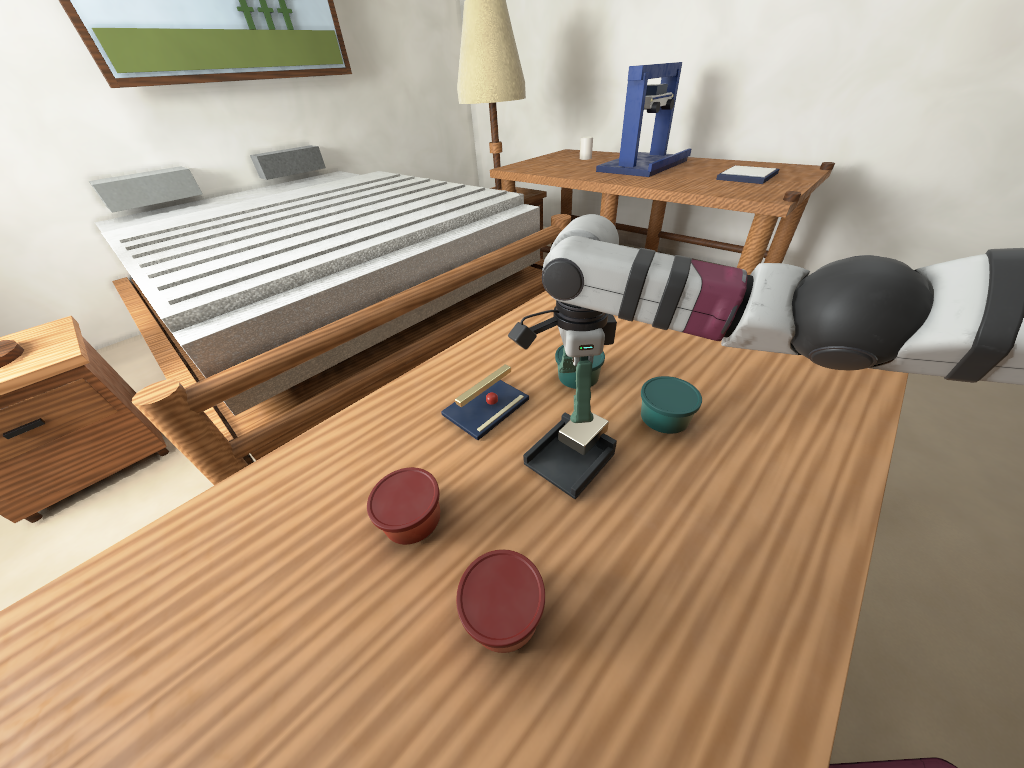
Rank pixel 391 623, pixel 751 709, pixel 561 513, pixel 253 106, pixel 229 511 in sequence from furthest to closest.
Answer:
pixel 253 106 > pixel 229 511 > pixel 561 513 > pixel 391 623 > pixel 751 709

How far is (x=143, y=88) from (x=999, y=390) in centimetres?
486.1

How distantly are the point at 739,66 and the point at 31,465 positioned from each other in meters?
4.08

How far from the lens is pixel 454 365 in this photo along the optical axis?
0.88m

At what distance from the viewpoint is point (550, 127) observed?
333.8 cm

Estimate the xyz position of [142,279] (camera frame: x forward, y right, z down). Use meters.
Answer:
(1.355, -1.359, -0.384)

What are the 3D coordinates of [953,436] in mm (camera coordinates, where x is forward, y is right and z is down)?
(1535, 1840, 219)

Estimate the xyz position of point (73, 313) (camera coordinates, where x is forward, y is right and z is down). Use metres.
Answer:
(2.368, -2.819, -0.453)

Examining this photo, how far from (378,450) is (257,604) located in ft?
0.91

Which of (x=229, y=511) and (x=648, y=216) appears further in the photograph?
(x=648, y=216)

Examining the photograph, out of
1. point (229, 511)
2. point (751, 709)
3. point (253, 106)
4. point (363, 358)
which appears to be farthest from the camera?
point (253, 106)

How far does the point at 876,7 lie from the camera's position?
6.096ft

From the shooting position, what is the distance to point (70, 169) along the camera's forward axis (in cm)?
213.5

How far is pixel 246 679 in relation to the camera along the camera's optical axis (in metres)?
0.43

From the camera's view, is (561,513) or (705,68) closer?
(561,513)

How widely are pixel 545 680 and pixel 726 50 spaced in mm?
3339

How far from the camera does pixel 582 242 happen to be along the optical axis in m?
0.37

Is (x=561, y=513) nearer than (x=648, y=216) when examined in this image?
Yes

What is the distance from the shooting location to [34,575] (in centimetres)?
131.5

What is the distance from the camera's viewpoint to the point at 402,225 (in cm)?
163.3

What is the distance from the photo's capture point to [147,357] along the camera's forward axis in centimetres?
239.7

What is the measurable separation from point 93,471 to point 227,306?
3.529 feet

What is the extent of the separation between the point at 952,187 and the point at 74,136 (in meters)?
4.88
